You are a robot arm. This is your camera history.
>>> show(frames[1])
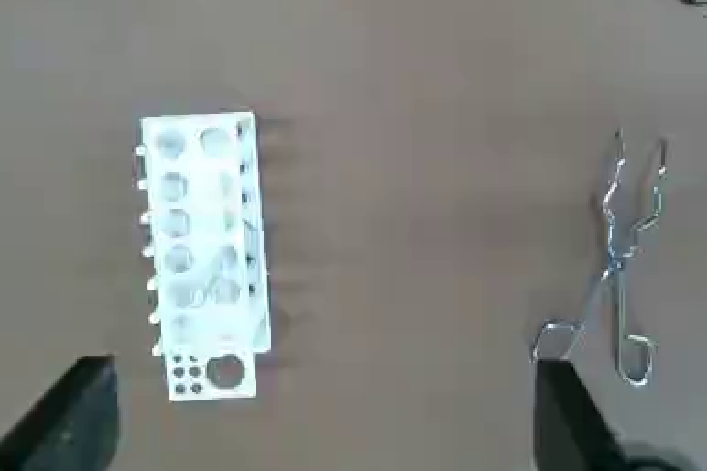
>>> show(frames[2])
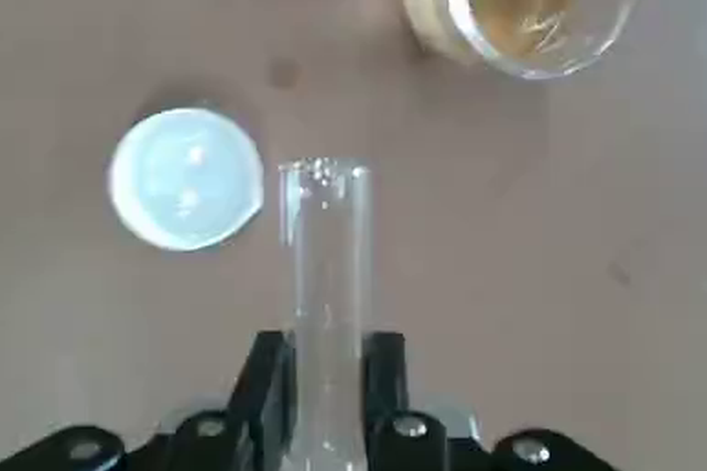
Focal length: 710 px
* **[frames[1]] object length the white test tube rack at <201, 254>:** 22.7 cm
